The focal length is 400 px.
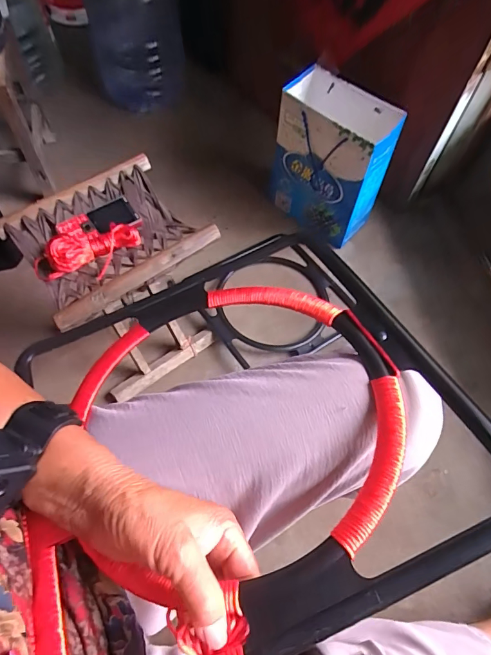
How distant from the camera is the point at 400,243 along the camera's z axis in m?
1.108

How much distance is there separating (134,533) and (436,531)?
72.2 centimetres

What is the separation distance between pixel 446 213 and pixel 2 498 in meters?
1.186

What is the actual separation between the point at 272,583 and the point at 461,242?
1.128 meters

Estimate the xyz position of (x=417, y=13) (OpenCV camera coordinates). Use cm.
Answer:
(31.6, -56.5, 83.7)

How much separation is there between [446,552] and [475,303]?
2.563 feet

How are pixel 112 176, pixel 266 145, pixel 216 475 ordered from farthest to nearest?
pixel 266 145 > pixel 112 176 > pixel 216 475

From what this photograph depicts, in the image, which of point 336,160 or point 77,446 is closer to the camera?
point 77,446

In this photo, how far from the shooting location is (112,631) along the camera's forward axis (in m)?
0.244

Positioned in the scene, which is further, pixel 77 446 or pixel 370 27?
pixel 370 27

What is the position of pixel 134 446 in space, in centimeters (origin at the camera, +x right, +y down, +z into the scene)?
(-8.5, 9.4, 29.0)

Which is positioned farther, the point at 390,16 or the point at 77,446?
the point at 390,16

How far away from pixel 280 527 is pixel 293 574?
0.254 feet

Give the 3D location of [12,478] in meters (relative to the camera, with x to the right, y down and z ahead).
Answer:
(-0.131, 0.086, 0.209)

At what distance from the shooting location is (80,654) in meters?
0.218

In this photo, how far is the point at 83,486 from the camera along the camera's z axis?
0.241 metres

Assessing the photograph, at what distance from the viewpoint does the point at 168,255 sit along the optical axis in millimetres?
619

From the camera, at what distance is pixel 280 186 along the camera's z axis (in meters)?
1.073

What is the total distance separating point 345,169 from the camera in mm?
903

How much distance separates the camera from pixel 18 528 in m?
0.250

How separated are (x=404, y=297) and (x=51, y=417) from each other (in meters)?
1.034

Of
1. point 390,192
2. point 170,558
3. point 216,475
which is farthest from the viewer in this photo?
point 390,192

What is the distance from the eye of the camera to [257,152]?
1.477m
